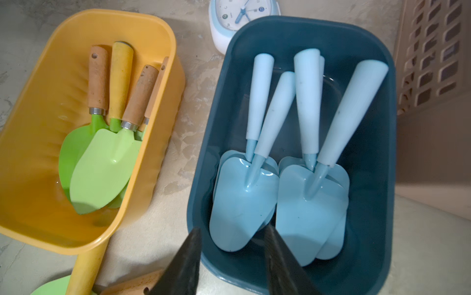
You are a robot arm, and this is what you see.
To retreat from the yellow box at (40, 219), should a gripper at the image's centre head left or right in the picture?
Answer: Right
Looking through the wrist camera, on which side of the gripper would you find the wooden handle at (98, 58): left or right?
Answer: Left
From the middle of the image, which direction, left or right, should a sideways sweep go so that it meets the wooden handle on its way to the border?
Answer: Left
